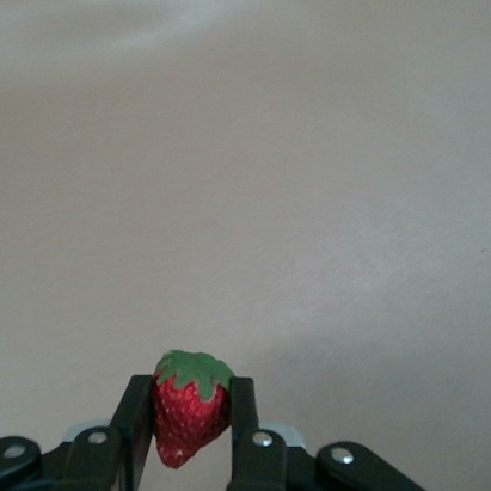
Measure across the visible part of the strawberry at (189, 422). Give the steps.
True span ~ 3.5 cm
Opposite edges: (186, 461), (195, 353)
Span in the image = sqrt((195 - 186)**2 + (461 - 353)**2) = 108 px
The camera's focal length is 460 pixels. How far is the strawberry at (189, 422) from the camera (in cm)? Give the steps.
Depth = focal length * true span / span in the image = 460 * 3.5 / 108 = 14.9 cm
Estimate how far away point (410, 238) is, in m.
0.311
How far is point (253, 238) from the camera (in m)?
0.295
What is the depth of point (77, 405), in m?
0.245
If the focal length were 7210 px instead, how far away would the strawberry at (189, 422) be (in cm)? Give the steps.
Depth = focal length * true span / span in the image = 7210 * 3.5 / 108 = 233.7 cm
